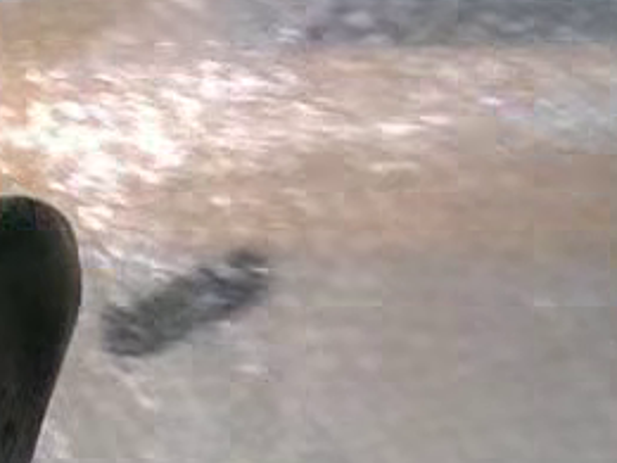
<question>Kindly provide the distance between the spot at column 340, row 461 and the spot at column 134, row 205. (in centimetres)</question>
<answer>8.5 cm.</answer>
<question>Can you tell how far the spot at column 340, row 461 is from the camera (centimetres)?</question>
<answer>25.5 cm.</answer>
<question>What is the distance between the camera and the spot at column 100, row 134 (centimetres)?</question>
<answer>24.9 cm.</answer>
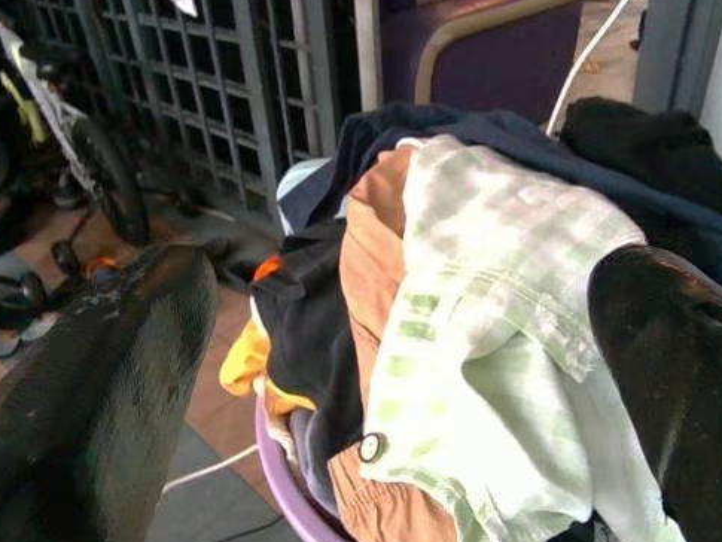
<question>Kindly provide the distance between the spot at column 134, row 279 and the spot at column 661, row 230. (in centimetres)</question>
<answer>31.7 cm.</answer>
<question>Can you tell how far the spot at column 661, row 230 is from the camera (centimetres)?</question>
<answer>33.1 cm.</answer>
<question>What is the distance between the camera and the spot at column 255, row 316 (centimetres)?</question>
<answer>43.2 cm.</answer>
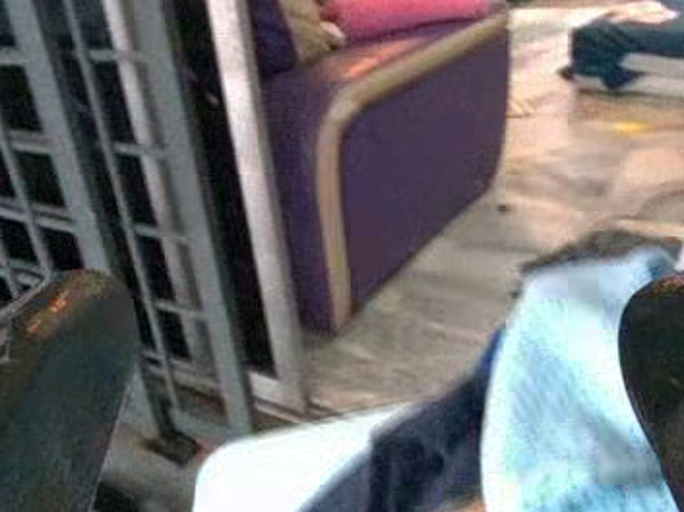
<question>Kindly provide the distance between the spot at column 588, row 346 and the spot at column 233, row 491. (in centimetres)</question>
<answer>21.2 cm.</answer>
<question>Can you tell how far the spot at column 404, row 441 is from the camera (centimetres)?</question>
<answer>30.4 cm.</answer>
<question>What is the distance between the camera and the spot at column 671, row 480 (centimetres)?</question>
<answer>9.3 cm.</answer>
